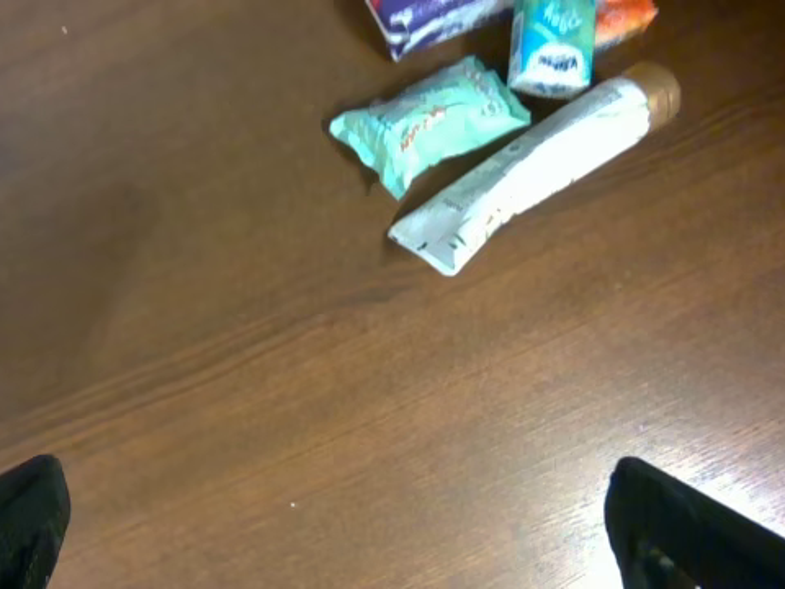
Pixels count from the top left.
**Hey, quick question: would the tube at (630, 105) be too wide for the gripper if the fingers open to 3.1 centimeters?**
Yes

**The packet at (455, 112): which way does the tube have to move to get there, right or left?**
Left

